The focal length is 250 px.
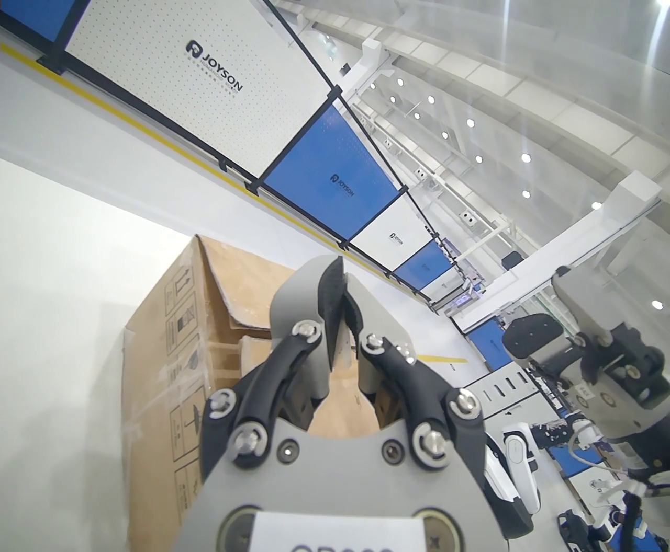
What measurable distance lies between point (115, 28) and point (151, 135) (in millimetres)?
590

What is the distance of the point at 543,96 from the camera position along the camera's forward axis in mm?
5245

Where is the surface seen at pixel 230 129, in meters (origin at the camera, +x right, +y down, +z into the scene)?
(-0.865, -1.137, 1.893)

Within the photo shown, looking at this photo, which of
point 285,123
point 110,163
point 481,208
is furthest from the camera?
point 481,208

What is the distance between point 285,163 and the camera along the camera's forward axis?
89.72 inches

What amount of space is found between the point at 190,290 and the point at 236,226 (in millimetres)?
1739

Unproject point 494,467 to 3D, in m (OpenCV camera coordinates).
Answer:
(1.070, 1.350, 1.668)

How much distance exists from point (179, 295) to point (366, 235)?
3.337 meters

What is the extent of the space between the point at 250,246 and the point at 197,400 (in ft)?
5.612

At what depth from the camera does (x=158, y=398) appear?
185mm

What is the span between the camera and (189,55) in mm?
1472

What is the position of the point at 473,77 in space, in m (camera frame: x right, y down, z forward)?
(3.224, -4.888, 5.828)

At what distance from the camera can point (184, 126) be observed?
5.796 feet

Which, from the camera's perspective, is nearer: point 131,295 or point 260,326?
point 260,326

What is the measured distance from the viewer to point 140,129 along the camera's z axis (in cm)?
155.8

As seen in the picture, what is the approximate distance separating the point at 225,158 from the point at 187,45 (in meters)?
0.756

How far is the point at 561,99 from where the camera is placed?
16.747 feet

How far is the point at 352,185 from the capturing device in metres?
2.752

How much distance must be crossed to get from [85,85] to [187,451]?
231.8 cm

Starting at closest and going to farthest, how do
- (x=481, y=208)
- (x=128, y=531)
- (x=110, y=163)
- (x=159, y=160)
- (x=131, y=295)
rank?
(x=128, y=531), (x=131, y=295), (x=110, y=163), (x=159, y=160), (x=481, y=208)

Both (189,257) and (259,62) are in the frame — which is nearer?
(189,257)

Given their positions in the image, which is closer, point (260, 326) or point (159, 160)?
point (260, 326)

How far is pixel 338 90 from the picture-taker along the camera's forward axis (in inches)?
78.10
